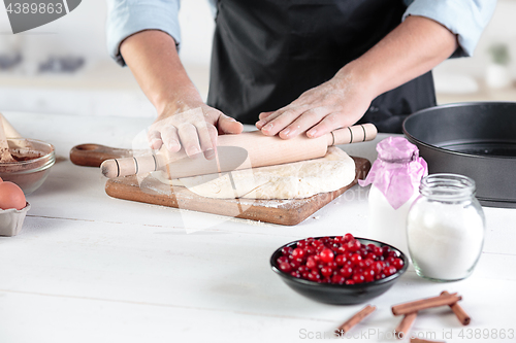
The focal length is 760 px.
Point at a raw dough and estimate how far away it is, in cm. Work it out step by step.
Pixel: (275, 179)
Edge pixels: (153, 175), (353, 171)
Size in pixels = sqrt((353 - 153)**2 + (175 - 171)**2) = 200 px
True size ~ 29.6 cm
Depth = focal length * true size / size in pixels = 760 * 29.6 / 200 = 112.5 cm
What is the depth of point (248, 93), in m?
1.560
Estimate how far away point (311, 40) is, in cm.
145.1
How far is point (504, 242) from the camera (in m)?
1.006
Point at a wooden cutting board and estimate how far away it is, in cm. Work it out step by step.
Pixel: (227, 206)
Edge pixels: (107, 194), (363, 177)
Size in pixels = sqrt((363 - 107)**2 + (194 - 177)**2) = 257 px
True size ~ 37.4 cm
Depth = focal length * true size / size in pixels = 760 * 37.4 / 257 = 110.6 cm
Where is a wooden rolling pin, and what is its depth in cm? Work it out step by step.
Pixel: (238, 152)
Edge pixels: (102, 171), (375, 134)
Size in pixels = sqrt((375 - 102)**2 + (171 - 134)**2) = 275 px
True size ~ 42.2 cm
Depth = focal length * true size / size in pixels = 760 * 42.2 / 275 = 116.6 cm
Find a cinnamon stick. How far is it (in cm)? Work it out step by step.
Pixel: (425, 304)
Edge pixels: (392, 310), (461, 297)
Size in pixels = sqrt((461 - 392)**2 + (310 - 297)**2) = 70 px
True size ~ 7.7 cm
Depth = focal length * true size / size in pixels = 760 * 7.7 / 70 = 83.6 cm
